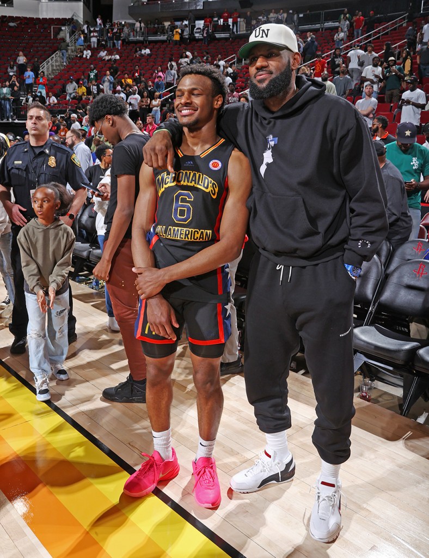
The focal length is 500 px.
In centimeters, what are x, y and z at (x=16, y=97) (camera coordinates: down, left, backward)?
(-603, 659, -1647)

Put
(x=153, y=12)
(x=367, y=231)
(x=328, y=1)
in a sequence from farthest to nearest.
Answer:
(x=153, y=12) > (x=328, y=1) > (x=367, y=231)

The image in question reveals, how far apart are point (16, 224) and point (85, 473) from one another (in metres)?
1.94

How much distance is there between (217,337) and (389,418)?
4.69 ft

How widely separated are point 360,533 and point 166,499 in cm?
84

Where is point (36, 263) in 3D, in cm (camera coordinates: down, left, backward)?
(-10, 112, -312)

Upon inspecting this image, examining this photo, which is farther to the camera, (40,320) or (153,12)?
(153,12)

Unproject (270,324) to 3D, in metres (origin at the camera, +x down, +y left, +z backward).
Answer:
(0.19, -0.23, -2.03)

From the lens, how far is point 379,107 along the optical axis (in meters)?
10.4

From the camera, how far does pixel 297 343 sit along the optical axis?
211 cm

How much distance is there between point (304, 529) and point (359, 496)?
1.14 feet

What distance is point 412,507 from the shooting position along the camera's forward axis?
2203 mm

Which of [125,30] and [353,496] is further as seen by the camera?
[125,30]

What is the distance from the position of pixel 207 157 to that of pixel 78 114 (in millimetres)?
12557

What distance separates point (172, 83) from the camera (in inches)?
636

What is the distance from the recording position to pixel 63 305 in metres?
3.24

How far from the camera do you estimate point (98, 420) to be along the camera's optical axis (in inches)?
114

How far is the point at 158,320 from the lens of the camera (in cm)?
208

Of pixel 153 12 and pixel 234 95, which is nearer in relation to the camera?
pixel 234 95

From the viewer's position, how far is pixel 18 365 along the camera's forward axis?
360cm

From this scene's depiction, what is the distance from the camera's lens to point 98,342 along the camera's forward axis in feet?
13.3

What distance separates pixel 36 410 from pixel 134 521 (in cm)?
119

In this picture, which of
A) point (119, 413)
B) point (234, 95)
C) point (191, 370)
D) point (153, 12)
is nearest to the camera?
point (119, 413)
